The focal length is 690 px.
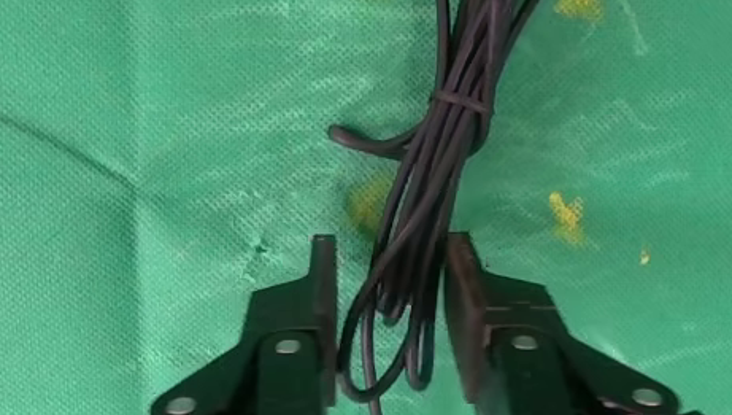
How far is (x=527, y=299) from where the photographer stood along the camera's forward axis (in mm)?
122

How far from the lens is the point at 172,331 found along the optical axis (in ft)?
0.600

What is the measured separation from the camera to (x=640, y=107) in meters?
0.188

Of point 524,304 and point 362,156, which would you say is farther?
point 362,156

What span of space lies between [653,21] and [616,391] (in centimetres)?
12.1

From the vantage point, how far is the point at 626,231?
0.636 feet

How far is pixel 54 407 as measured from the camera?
18.2 cm

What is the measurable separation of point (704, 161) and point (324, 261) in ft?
0.386

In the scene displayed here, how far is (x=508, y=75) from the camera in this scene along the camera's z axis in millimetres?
182

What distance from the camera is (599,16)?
18.3 centimetres

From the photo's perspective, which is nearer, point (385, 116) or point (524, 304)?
point (524, 304)

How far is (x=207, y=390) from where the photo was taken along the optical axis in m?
0.098

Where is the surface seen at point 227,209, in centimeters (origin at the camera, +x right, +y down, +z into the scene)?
(-3.6, 0.1, 17.9)

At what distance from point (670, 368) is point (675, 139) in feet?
0.220

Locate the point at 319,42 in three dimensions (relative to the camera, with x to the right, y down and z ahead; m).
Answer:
(-0.012, -0.041, 0.175)

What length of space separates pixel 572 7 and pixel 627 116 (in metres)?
0.033

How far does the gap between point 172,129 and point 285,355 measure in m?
0.089

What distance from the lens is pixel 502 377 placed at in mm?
100

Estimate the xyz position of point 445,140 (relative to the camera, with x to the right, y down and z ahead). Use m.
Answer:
(0.019, -0.016, 0.166)

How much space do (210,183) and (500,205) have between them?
77 mm

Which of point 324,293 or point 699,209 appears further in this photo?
point 699,209
